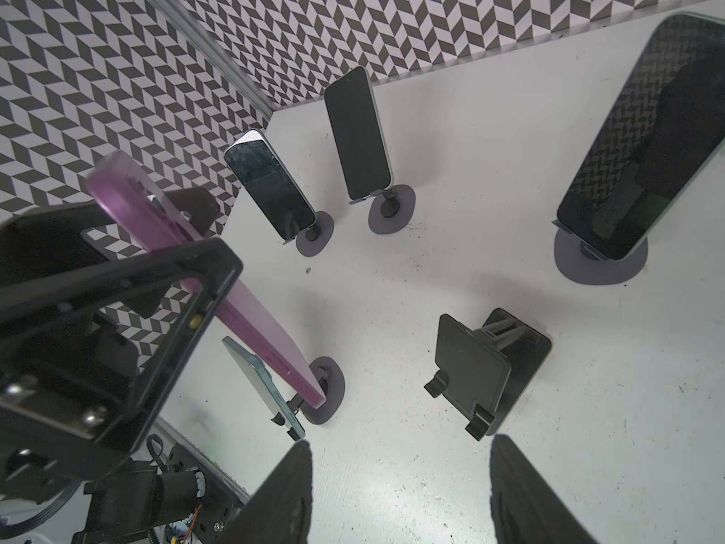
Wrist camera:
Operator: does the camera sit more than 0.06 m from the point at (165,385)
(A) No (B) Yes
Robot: (B)
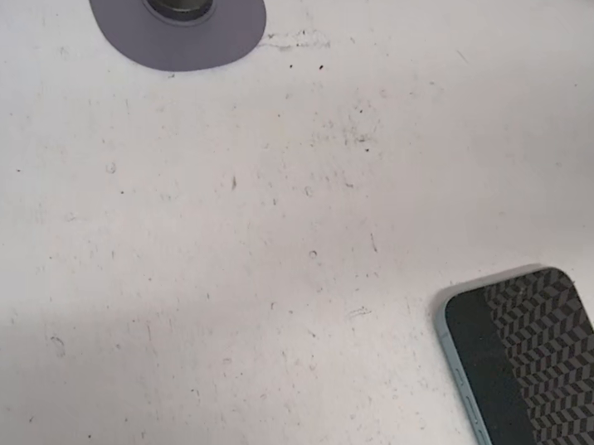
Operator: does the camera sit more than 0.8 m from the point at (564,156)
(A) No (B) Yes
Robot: (A)
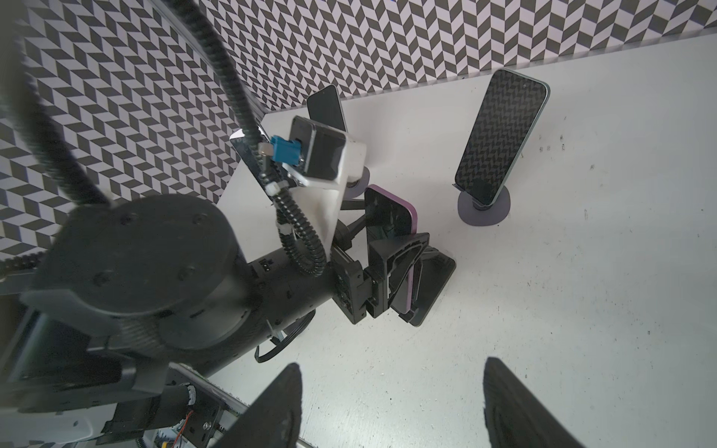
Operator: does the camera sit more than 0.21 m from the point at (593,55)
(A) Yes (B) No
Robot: (A)
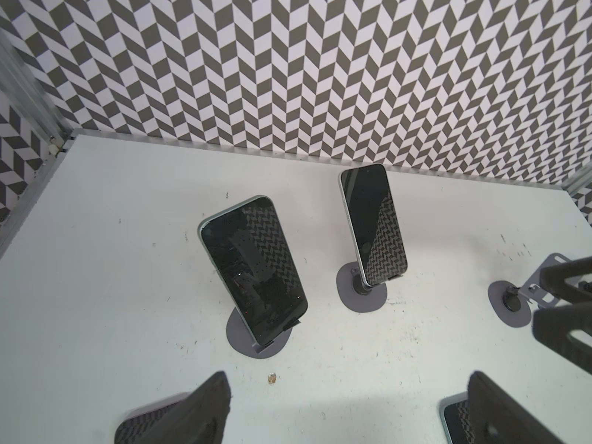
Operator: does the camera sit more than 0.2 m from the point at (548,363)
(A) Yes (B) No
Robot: (A)
